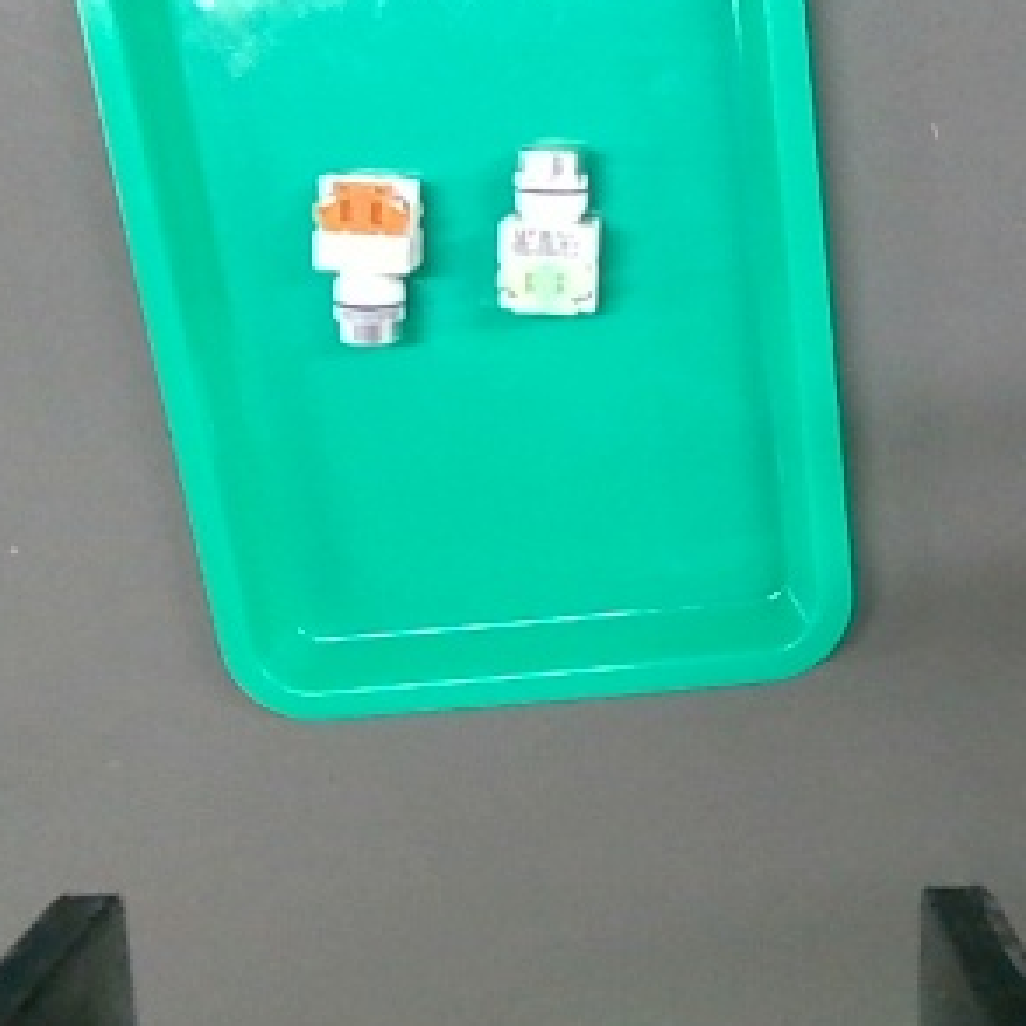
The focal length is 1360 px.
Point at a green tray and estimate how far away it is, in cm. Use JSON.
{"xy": [491, 509], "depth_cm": 57.2}
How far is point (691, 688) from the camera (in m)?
0.588
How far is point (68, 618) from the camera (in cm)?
60.0
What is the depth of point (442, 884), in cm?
62.6
